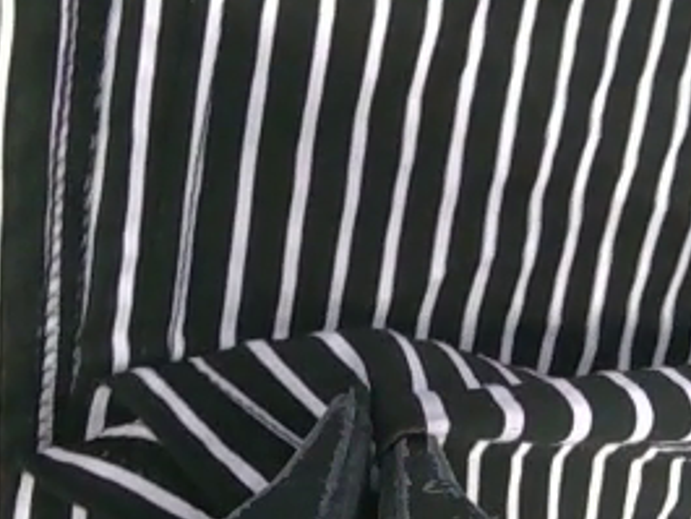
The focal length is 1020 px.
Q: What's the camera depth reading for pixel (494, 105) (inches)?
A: 7.5
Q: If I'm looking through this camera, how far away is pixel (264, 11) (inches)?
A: 6.7
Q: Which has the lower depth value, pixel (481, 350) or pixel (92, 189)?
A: pixel (92, 189)
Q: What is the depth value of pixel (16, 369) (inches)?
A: 6.8
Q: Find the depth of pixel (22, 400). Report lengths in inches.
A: 6.9
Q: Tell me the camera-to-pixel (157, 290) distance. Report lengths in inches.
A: 7.0
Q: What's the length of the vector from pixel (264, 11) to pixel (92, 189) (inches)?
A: 1.6
